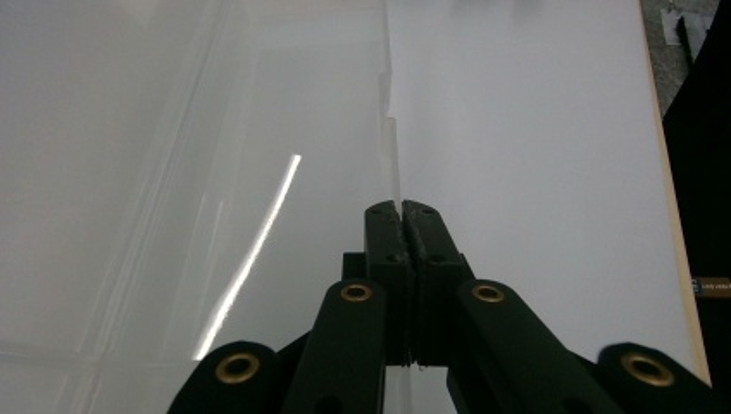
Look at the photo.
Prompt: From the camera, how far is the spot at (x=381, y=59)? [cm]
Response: 22.1 cm

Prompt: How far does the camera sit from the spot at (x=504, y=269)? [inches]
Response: 5.7 in

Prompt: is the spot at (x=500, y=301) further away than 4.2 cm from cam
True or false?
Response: true

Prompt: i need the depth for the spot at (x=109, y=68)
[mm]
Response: 257 mm

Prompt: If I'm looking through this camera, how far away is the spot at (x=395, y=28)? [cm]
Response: 22.1 cm

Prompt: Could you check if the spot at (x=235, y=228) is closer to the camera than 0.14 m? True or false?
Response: false

